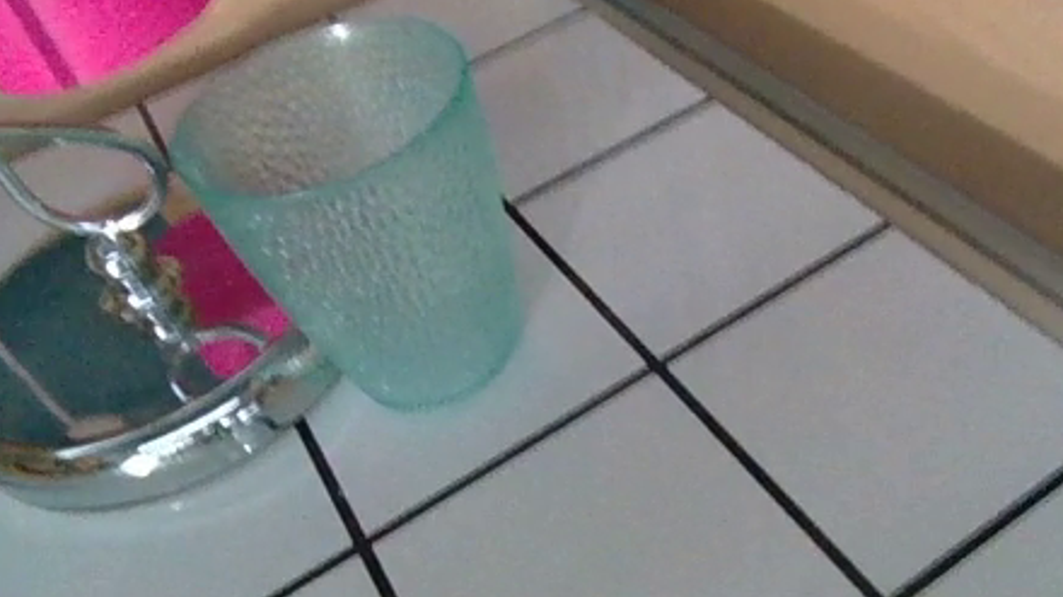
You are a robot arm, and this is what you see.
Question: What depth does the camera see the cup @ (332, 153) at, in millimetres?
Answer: Approximately 277 mm

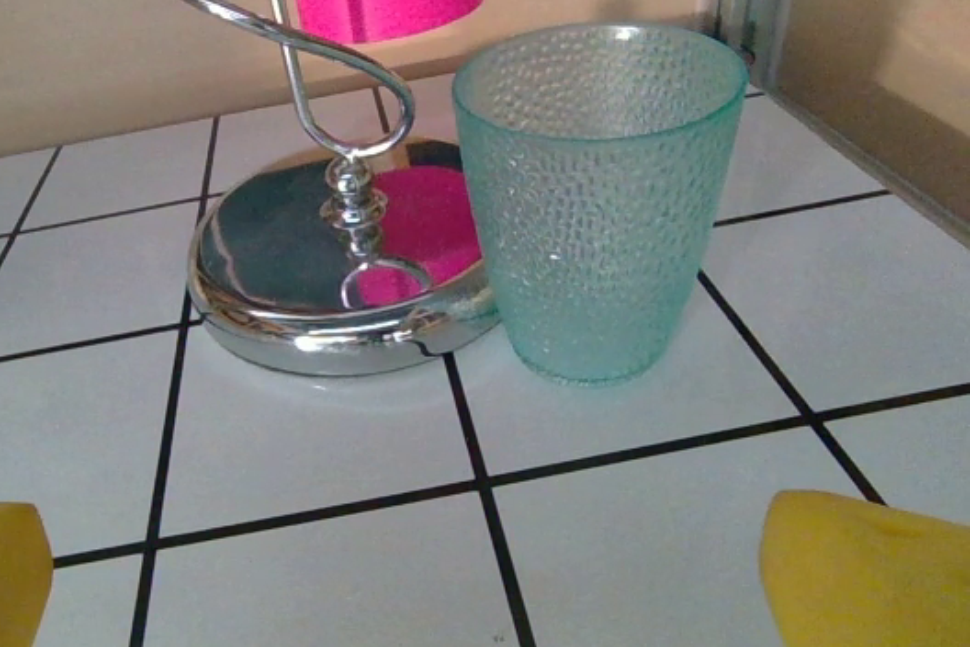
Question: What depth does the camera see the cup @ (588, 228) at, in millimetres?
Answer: Approximately 197 mm

